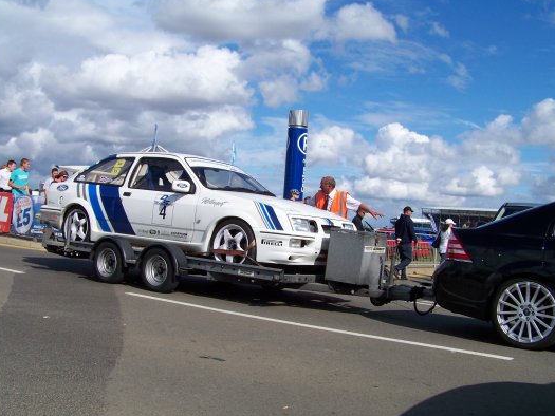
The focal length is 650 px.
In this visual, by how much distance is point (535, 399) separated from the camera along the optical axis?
514 cm

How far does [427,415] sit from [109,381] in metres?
2.45

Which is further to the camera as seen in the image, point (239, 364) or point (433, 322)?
point (433, 322)

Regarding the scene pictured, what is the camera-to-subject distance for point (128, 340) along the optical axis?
6560 millimetres

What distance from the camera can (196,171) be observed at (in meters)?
9.77

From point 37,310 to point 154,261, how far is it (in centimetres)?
226

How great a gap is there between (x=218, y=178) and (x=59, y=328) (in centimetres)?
367

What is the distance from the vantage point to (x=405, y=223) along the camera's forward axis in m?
14.8

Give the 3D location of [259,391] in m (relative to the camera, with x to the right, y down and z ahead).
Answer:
(-0.14, 1.43, 5.06)

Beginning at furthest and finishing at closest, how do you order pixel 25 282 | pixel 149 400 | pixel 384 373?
pixel 25 282 > pixel 384 373 > pixel 149 400

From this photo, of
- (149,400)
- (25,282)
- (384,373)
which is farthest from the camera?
(25,282)

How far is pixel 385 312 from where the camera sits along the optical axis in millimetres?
9537

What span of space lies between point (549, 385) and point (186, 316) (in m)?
4.21

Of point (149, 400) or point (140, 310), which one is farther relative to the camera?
point (140, 310)

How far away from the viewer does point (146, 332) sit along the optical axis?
275 inches

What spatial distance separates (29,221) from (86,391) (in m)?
14.1

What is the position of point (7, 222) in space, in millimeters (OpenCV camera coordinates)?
(-7700, 408, 18390)

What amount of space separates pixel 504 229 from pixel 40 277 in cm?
744

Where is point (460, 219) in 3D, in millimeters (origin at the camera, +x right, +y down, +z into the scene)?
(8429, 515, 30249)

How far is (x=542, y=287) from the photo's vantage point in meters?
6.87

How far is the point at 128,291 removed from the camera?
966 cm

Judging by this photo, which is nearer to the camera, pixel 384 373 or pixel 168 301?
pixel 384 373

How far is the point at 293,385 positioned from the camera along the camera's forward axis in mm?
5224
